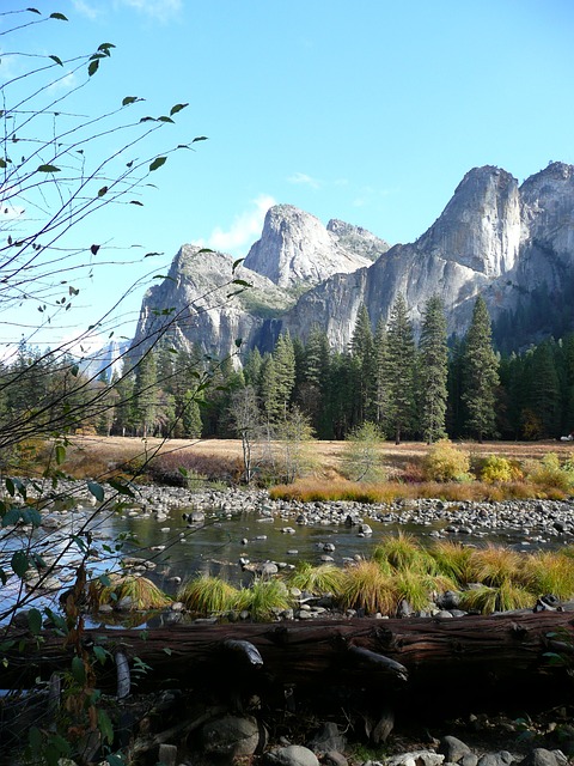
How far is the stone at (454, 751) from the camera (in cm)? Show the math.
Opposite edges: (438, 752), (471, 752)
Physical span ≈ 23.3 cm
Apparent span = 471 - 438 = 33 px
Focal length ≈ 510 px
Depth = focal length × physical span / apparent span = 510 × 23.3 / 33 = 360.1 cm
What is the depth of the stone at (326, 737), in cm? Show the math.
Opposite edges: (307, 742), (345, 742)
Physical span ≈ 28.1 cm
Apparent span = 345 - 307 = 38 px
Depth = focal length × physical span / apparent span = 510 × 28.1 / 38 = 377.1 cm
